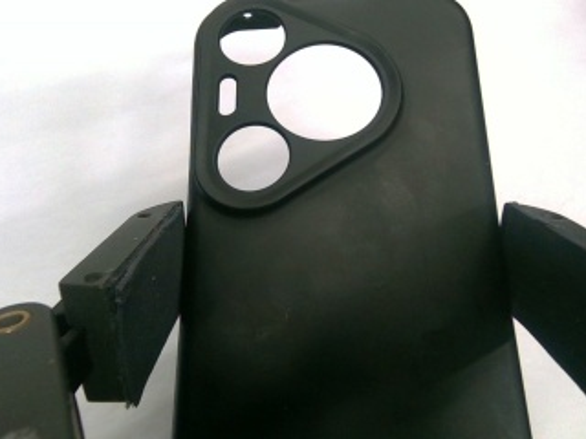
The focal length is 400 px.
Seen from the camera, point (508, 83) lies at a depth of 9.5 inches.
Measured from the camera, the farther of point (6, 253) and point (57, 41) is point (57, 41).
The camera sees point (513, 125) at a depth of 9.1 inches.
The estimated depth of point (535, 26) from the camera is 10.5 inches.
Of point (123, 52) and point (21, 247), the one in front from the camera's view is point (21, 247).
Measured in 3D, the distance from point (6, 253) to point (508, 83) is 10.7 inches.
